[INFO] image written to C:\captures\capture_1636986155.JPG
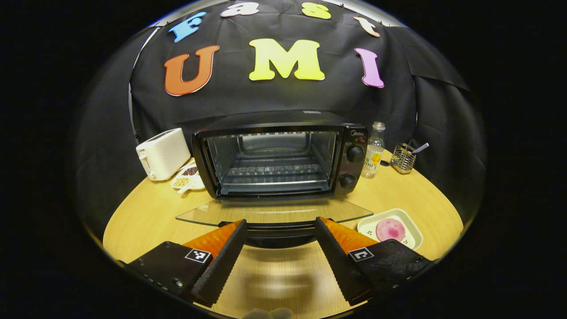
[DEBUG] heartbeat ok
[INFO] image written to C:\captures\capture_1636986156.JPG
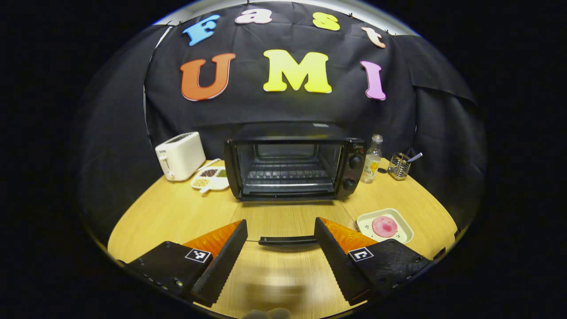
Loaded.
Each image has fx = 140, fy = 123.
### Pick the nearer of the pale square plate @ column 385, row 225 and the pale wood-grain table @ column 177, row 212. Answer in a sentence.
The pale square plate is nearer.

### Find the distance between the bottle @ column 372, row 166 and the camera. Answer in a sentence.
It's 0.390 m away.

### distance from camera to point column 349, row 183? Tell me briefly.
0.320 m.

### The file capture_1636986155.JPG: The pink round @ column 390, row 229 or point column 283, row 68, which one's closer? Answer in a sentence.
The pink round @ column 390, row 229 sits closer.

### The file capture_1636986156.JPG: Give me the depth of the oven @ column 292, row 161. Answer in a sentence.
The depth is 0.503 m.

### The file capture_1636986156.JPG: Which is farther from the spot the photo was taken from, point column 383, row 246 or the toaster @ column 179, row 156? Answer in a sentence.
It would be the toaster @ column 179, row 156.

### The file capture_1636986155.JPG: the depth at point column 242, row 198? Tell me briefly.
Somewhere near 0.283 m.

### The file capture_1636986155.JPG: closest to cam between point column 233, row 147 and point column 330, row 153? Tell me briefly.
Point column 330, row 153, it seems.

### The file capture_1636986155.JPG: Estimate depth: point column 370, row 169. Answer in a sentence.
Point column 370, row 169 sits about 0.349 m away.

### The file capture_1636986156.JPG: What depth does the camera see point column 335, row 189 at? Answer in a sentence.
It's 0.343 m away.

